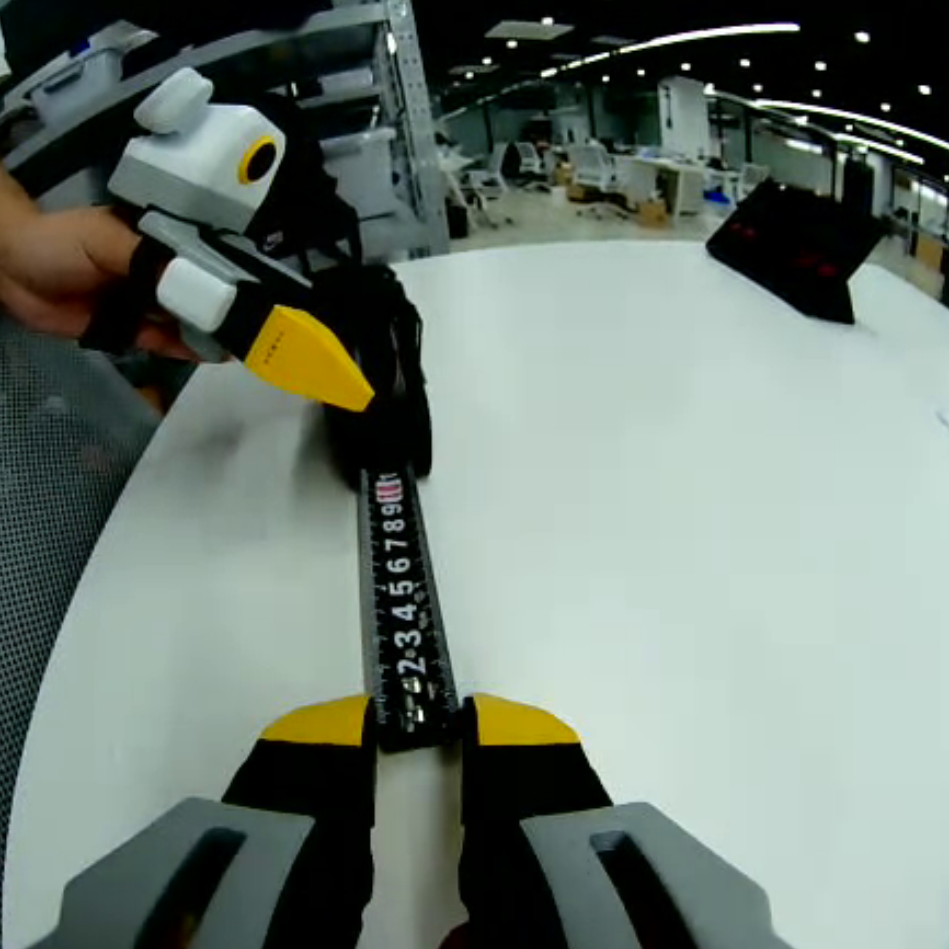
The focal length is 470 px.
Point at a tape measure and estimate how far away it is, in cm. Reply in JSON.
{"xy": [406, 643], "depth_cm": 13.0}
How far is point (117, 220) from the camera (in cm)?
16.7
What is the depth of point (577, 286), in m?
0.388
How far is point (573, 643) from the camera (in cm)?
13.7
